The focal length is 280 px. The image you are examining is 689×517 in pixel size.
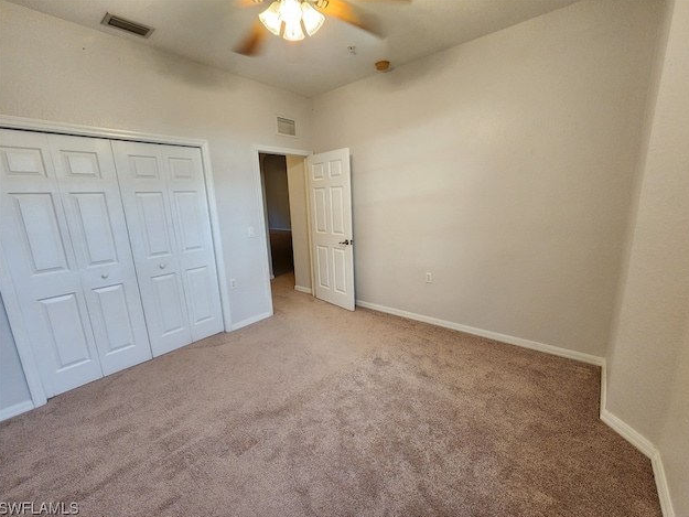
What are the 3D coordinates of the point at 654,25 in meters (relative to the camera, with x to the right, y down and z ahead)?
(1.96, -1.47, 1.78)

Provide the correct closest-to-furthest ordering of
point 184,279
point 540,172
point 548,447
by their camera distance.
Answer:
point 548,447, point 540,172, point 184,279

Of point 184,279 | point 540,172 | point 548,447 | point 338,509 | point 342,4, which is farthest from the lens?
point 184,279

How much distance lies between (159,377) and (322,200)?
2.53 meters

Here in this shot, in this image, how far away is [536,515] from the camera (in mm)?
1235

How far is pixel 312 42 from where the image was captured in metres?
2.38

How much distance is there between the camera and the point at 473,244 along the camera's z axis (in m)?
2.72

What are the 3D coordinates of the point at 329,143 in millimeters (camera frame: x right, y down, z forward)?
(-194, -1464, 3639)

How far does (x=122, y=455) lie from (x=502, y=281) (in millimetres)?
3034

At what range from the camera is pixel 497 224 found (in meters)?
2.55

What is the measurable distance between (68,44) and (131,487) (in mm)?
2882

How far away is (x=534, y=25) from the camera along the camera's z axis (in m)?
2.16

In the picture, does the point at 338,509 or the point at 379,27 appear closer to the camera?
the point at 338,509

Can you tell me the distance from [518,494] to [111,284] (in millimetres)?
3075

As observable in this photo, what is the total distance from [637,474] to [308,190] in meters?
3.76

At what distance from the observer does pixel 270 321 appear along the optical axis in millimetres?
3402

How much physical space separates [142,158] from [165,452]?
2.26m

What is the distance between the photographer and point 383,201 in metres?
3.27

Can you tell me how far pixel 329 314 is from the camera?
3543 mm

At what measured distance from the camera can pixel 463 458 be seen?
152cm

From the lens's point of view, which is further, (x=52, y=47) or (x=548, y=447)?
(x=52, y=47)

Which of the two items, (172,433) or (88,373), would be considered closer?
(172,433)

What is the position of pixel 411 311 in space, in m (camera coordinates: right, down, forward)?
(0.79, 0.62, 3.31)
